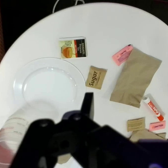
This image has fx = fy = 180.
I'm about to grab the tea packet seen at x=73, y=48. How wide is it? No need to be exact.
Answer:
Roughly 6 centimetres.
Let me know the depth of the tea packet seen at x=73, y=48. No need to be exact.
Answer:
Somewhere near 47 centimetres.
